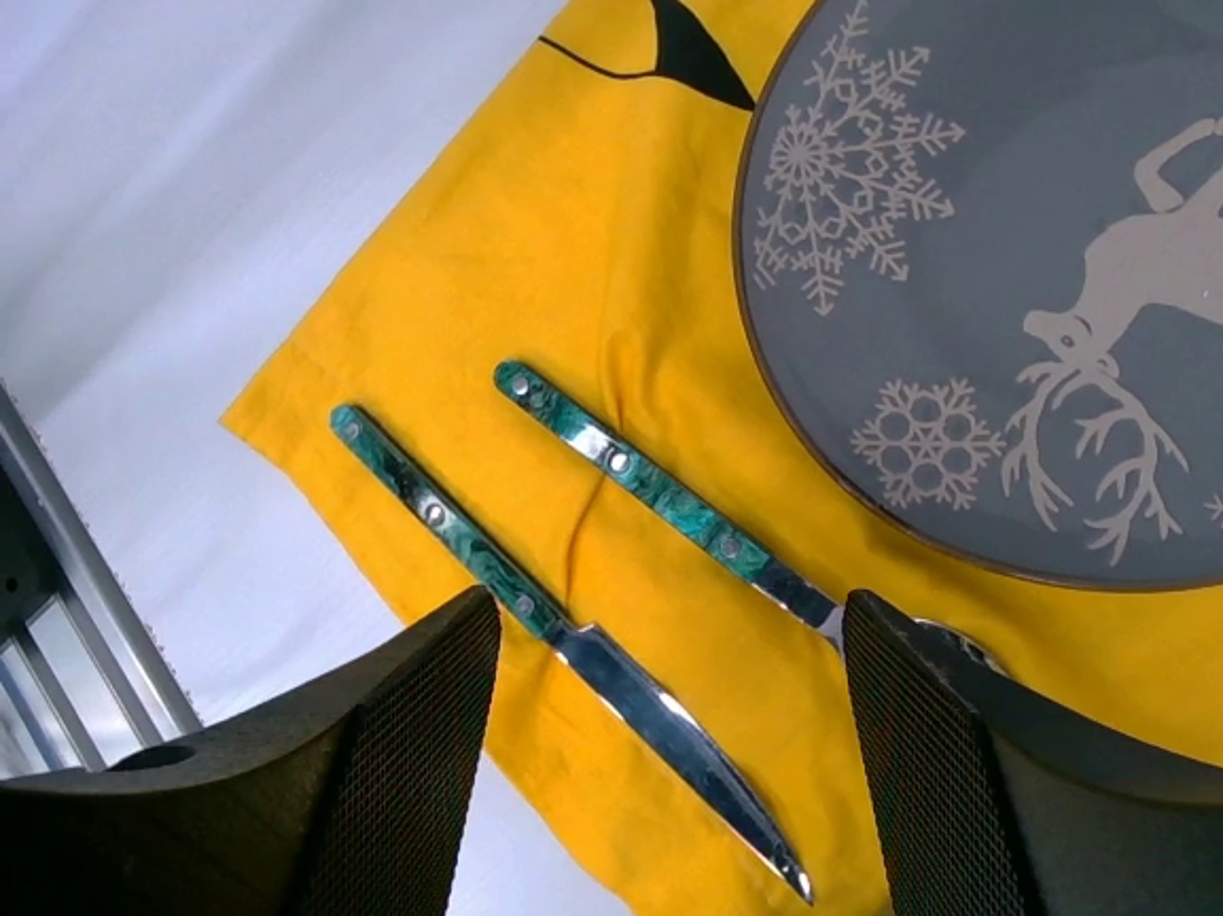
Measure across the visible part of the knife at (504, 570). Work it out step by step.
Actual size: about 22.0 cm
Endpoints: (338, 408), (796, 855)
Apparent size = sqrt((796 - 338)^2 + (855 - 408)^2) = 640 px
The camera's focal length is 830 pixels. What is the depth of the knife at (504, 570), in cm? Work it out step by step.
Distance from the camera = focal length * actual size / apparent size = 830 * 22.0 / 640 = 28.5 cm
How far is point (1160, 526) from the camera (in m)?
0.227
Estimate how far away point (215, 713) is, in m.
0.323
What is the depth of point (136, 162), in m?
0.341
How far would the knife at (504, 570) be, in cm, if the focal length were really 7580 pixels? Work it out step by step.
Distance from the camera = focal length * actual size / apparent size = 7580 * 22.0 / 640 = 260.6 cm
